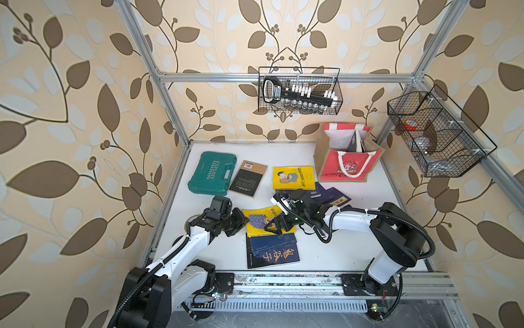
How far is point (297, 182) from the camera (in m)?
1.006
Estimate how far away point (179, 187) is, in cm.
102.8
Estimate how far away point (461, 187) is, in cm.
72.3
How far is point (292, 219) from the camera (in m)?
0.750
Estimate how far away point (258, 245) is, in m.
0.813
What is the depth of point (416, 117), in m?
0.888
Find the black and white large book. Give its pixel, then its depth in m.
(357, 145), 0.922 m
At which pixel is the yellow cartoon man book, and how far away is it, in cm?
(284, 178), 102.4 cm
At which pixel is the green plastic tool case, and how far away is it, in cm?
(212, 175), 100.8 cm
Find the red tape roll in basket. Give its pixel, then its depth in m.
(410, 125), 0.814 m
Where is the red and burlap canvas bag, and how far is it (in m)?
(346, 152), 0.867 m
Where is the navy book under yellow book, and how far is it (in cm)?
(319, 194), 95.1 cm
